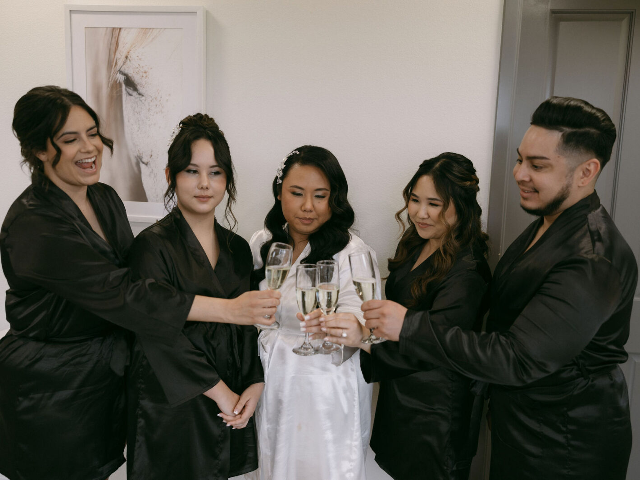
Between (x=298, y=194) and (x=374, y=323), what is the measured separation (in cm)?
70

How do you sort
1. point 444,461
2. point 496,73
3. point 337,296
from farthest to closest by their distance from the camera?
point 496,73 → point 444,461 → point 337,296

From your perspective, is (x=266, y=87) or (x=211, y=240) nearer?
(x=211, y=240)

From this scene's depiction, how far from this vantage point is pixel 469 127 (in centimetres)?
216

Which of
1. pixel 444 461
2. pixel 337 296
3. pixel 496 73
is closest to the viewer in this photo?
pixel 337 296

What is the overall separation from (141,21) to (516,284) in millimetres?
2086

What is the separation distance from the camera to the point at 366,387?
1954mm

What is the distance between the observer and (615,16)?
201 centimetres

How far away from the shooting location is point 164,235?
5.67 feet

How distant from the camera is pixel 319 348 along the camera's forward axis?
5.09 feet

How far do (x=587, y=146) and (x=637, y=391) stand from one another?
58.5 inches

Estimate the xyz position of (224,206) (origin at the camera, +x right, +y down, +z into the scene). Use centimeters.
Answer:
(-49, -17, 243)

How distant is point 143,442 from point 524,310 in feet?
4.51

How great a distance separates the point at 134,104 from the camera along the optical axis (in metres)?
2.35

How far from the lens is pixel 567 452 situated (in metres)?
1.48

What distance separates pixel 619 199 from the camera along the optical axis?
84.1 inches

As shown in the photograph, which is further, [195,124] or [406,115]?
[406,115]

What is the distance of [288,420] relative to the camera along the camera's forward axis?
1817 millimetres

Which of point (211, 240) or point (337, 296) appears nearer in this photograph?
point (337, 296)

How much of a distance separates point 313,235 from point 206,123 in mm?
622

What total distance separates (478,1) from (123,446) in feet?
8.00

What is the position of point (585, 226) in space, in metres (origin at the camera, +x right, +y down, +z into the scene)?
(0.82, -0.04, 1.42)

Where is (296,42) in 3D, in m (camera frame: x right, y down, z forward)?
(-0.11, -0.95, 2.25)
